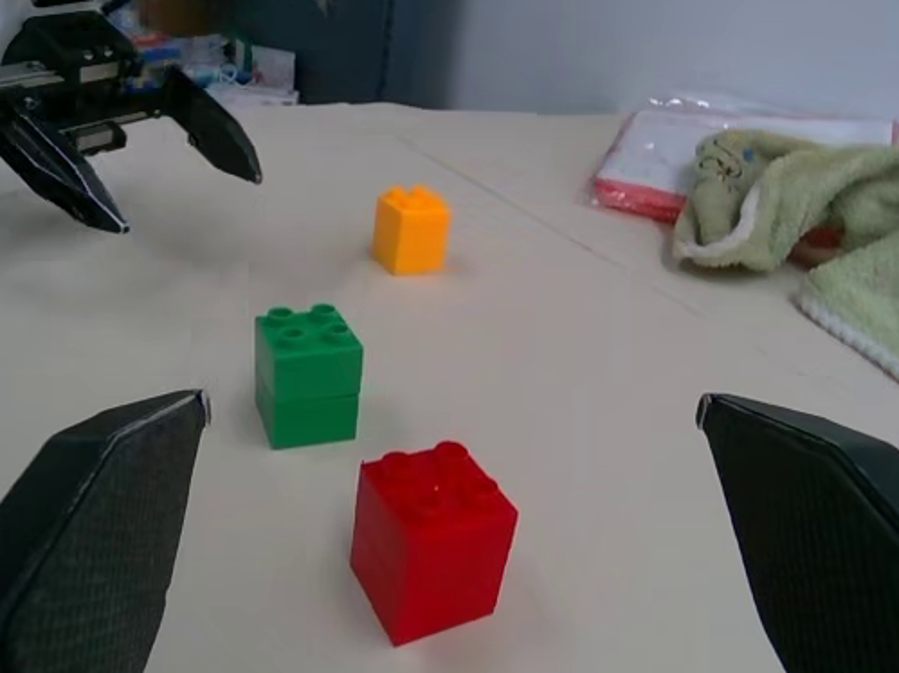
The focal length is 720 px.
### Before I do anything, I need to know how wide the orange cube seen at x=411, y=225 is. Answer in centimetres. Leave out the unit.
4.0

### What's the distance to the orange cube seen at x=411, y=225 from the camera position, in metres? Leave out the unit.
0.379

